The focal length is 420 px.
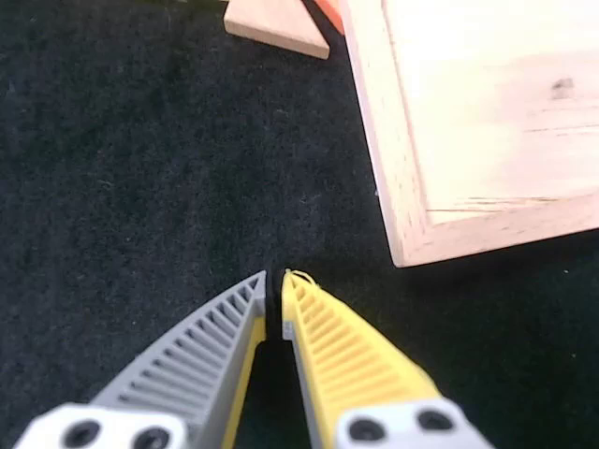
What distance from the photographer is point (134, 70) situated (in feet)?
0.46

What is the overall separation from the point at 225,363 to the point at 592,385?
0.12 metres

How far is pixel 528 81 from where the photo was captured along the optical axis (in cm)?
13.3

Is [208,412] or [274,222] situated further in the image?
[274,222]

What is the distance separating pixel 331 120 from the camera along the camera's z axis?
0.456 feet

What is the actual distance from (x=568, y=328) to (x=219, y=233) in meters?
0.11

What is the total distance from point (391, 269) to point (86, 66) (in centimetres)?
12.0

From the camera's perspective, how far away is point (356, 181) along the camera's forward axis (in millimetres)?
137

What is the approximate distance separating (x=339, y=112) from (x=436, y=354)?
0.08 metres

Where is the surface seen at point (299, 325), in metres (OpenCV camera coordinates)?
(0.003, 0.027, 0.107)

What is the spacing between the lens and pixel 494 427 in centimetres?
12.9

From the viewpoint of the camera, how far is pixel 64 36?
0.14m

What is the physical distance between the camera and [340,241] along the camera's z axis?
0.14 m

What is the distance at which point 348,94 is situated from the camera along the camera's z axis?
14.0 centimetres

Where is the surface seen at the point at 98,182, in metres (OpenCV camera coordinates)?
(-0.061, -0.012, 0.137)

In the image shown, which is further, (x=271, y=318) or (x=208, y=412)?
(x=271, y=318)

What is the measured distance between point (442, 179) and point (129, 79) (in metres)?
0.10

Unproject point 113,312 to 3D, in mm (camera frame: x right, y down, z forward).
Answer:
(-55, 29, 133)

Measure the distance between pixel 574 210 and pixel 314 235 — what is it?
3.03 inches

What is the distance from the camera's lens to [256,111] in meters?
0.14

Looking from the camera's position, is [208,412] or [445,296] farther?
[445,296]
